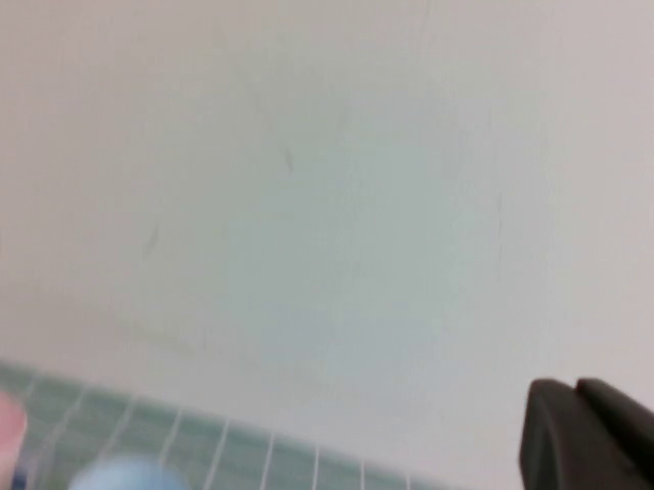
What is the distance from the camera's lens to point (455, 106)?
0.57 meters

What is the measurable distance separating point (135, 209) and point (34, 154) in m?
0.11

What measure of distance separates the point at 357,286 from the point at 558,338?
210mm

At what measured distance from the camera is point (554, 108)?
0.57m

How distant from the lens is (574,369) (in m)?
0.64

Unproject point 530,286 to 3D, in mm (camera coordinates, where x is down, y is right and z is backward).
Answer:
(33, 210, -616)

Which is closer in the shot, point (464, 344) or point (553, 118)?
point (553, 118)

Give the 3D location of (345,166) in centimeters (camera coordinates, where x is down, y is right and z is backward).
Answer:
(-8.3, 2.5, -59.0)

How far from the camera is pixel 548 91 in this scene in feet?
1.85

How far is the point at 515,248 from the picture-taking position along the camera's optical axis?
0.61 meters

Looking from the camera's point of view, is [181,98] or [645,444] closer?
[645,444]

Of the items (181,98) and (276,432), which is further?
(276,432)

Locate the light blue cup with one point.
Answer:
[128, 476]

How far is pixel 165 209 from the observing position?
0.61 m

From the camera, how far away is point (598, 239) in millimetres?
601

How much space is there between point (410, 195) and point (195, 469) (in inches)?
13.00

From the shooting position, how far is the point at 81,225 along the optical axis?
61.8cm

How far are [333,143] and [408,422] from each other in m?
0.30
